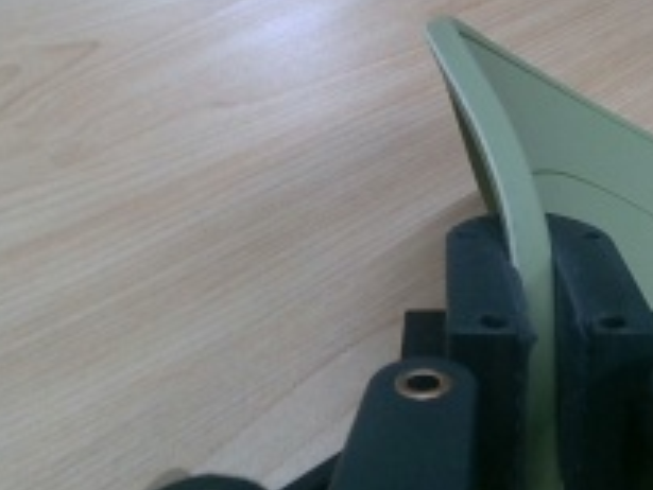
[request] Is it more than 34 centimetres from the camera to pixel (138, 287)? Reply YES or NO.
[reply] NO
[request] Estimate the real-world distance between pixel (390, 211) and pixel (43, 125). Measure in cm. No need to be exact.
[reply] approx 11 centimetres
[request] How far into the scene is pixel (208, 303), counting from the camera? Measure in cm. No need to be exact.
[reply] The depth is 19 centimetres.
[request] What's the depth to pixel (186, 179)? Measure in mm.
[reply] Approximately 211 millimetres.
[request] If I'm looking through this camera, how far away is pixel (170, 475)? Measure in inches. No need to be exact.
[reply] 6 inches from the camera.
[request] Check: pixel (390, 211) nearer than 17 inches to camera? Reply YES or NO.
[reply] YES
